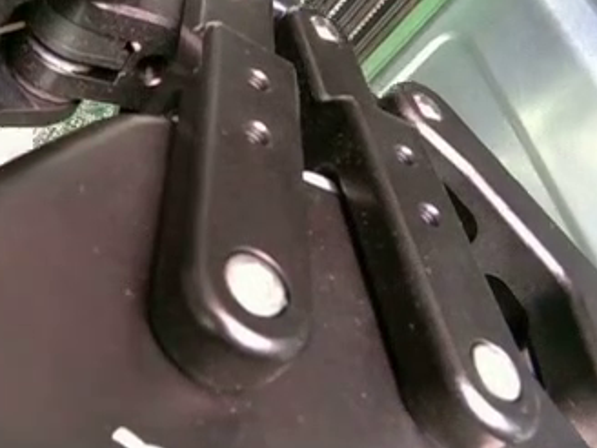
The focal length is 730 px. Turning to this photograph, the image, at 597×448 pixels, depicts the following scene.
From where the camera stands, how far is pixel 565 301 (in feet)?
0.372

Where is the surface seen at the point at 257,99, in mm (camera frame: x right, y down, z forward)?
(-6, -17, 96)

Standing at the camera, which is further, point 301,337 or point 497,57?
point 497,57

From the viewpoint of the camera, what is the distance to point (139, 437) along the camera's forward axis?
0.062 meters

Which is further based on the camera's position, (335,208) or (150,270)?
(335,208)

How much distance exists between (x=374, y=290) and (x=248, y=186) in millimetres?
23

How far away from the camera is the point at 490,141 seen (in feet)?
0.615

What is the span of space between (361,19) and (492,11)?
1.41 inches

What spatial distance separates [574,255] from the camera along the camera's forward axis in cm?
12.2

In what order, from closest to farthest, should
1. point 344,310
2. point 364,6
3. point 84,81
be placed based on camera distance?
point 344,310
point 84,81
point 364,6

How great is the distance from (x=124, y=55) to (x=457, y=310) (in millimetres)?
68

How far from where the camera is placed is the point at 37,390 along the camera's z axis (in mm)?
59

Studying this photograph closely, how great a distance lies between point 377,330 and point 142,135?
0.037 m

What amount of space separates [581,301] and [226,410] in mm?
65

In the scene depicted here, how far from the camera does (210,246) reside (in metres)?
0.071

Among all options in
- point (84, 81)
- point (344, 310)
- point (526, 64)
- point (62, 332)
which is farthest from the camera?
point (526, 64)

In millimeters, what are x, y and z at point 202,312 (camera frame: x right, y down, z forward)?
(-9, 8, 66)

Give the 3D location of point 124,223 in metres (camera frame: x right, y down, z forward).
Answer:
(-0.019, 0.000, 0.078)

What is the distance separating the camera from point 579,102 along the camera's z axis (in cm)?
16.9

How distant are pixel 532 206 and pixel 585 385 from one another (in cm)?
3.3

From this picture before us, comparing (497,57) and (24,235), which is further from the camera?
(497,57)

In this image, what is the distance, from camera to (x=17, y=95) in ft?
0.368

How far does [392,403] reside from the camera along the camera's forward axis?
0.270 ft
